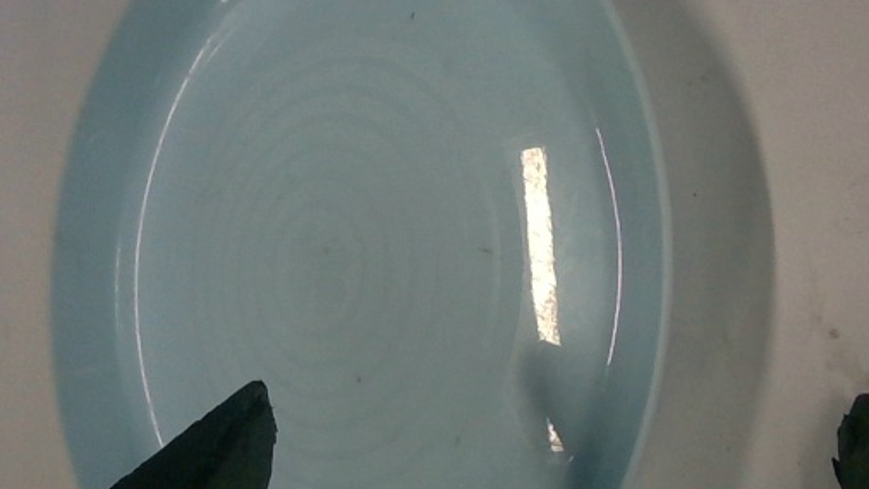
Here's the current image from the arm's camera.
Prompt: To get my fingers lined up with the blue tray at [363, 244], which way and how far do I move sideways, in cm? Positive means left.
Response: +4.0

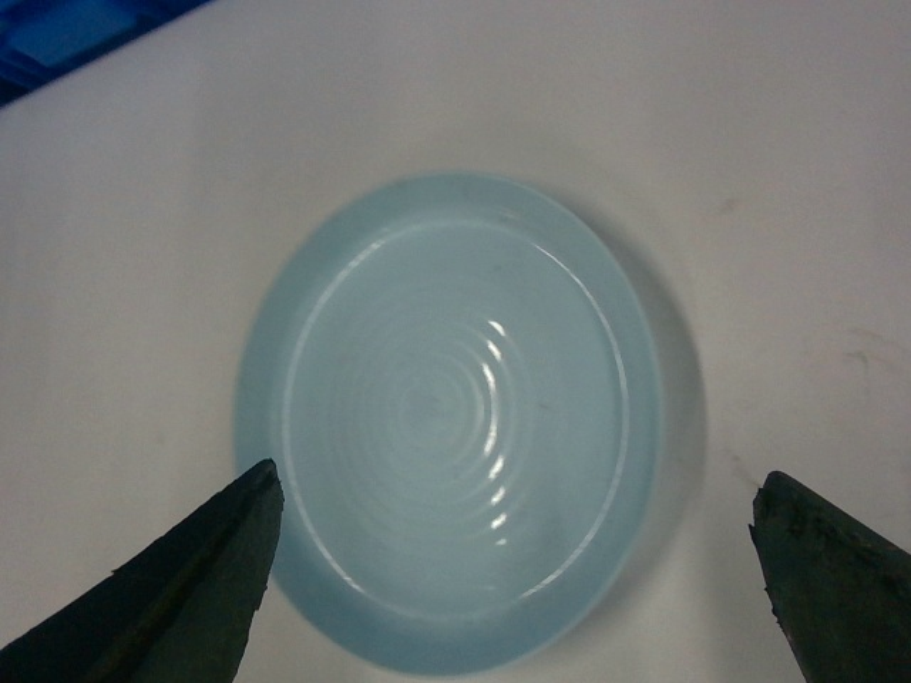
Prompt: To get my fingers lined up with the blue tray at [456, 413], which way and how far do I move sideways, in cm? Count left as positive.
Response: +1.4

